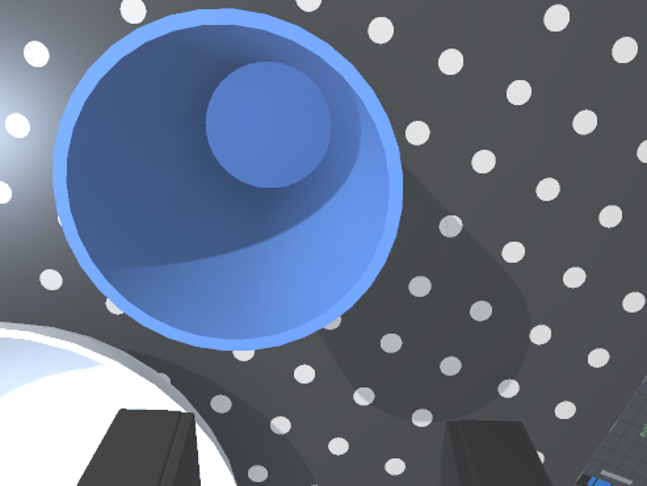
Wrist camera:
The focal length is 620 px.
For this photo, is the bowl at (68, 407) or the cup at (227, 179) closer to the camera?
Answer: the cup
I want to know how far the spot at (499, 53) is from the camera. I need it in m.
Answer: approx. 0.230 m
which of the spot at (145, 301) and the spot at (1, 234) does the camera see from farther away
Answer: the spot at (1, 234)
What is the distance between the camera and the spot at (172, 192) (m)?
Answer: approx. 0.192 m
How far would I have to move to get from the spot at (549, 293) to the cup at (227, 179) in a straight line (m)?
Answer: approx. 0.141 m
